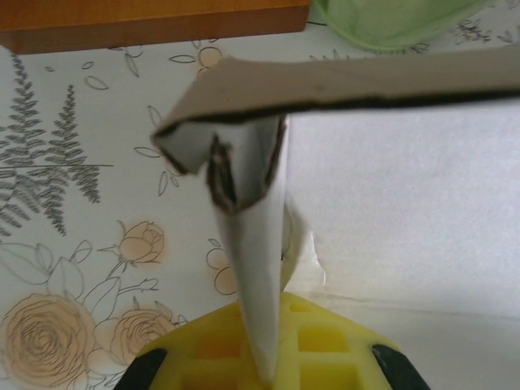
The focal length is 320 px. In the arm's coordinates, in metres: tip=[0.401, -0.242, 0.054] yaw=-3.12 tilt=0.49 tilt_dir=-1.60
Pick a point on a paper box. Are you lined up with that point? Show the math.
Paper box: at (394, 152)
Spot straight below the gripper: (266, 282)
Gap right in the image ≈ 0.049 m
Gap up in the image ≈ 0.051 m
Image right, in the arm's axes = (cos(yaw), sin(yaw)) = (cos(-3.12), sin(-3.12)) = (-1.000, -0.022)
Image up, in the arm's axes = (-sin(yaw), cos(yaw)) = (0.022, -1.000)
Move = gap right · image right + gap up · image up = 0.049 · (-1.000, -0.022) + 0.051 · (0.022, -1.000) = (-0.048, -0.052) m
Target = tip + move = (0.401, -0.242) + (-0.048, -0.052) = (0.353, -0.294) m
Length of the move = √((-0.048)² + (-0.052)²) = 0.071 m
Lined up (within 0.02 m)? 0.071 ≥ 0.02, so no
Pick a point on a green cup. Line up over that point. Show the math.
Green cup: at (376, 24)
Spot straight below the gripper: (266, 282)
Gap right in the image ≈ 0.038 m
Gap up in the image ≈ 0.091 m
Image right, in the arm's axes = (cos(yaw), sin(yaw)) = (cos(-3.12), sin(-3.12)) = (-1.000, -0.022)
Image up, in the arm's axes = (-sin(yaw), cos(yaw)) = (0.022, -1.000)
Move = gap right · image right + gap up · image up = 0.038 · (-1.000, -0.022) + 0.091 · (0.022, -1.000) = (-0.036, -0.092) m
Target = tip + move = (0.401, -0.242) + (-0.036, -0.092) = (0.365, -0.334) m
Length of the move = √((-0.036)² + (-0.092)²) = 0.099 m
Already lined up (within 0.02 m)? 0.099 ≥ 0.02, so no
